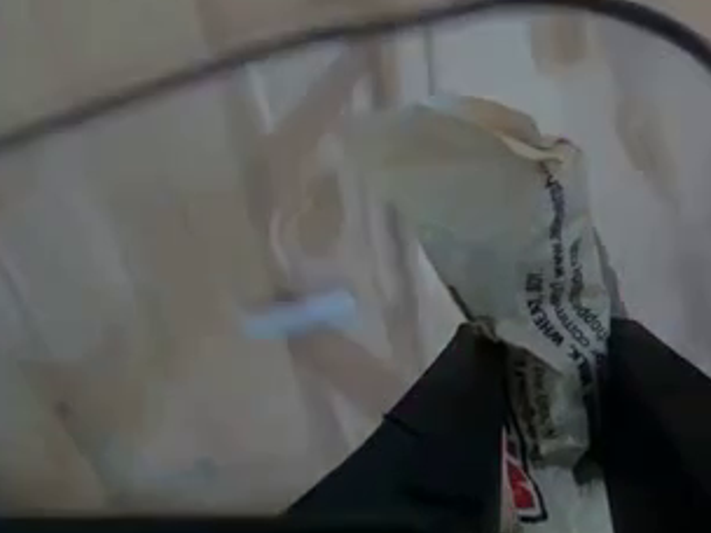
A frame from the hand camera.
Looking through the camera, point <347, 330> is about 25 centimeters away.
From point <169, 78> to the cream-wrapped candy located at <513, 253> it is 15 centimeters.
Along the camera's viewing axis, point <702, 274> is 21 centimeters out.
